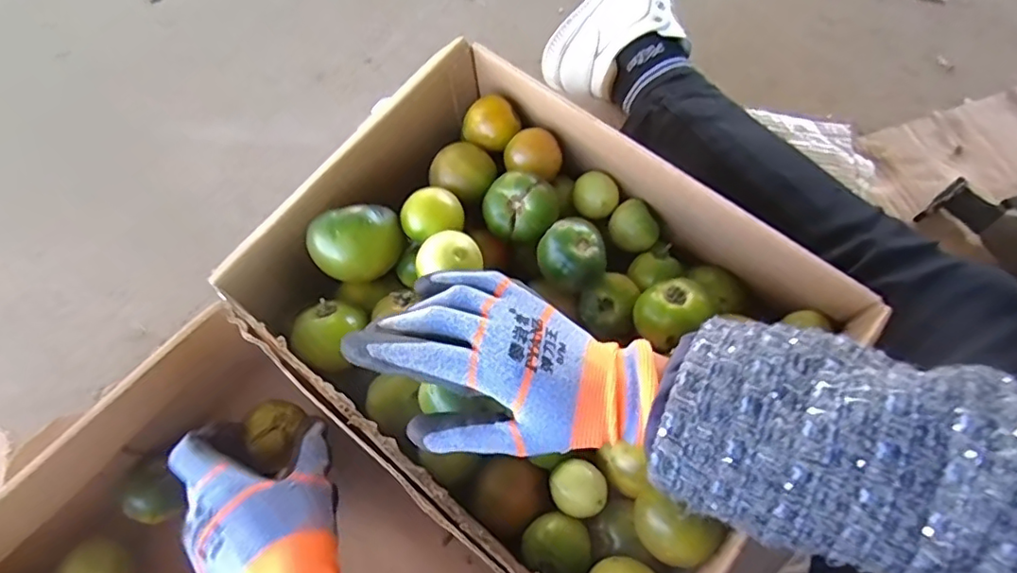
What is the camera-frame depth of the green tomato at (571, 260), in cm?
41.9
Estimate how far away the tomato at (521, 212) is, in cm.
44.8
